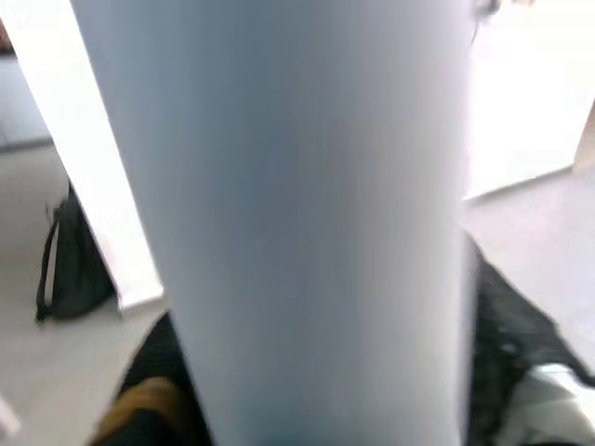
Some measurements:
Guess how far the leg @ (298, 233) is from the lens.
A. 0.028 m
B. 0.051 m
B. 0.051 m
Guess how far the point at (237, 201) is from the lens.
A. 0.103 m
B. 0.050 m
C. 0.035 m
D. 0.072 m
B. 0.050 m
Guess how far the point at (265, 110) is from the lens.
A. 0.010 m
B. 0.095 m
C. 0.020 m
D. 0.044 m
D. 0.044 m
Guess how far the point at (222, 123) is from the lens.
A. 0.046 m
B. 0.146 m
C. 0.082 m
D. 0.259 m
A. 0.046 m
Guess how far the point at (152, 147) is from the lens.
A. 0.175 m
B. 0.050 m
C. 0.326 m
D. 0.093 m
B. 0.050 m
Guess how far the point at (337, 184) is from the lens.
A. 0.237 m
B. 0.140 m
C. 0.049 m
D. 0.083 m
C. 0.049 m
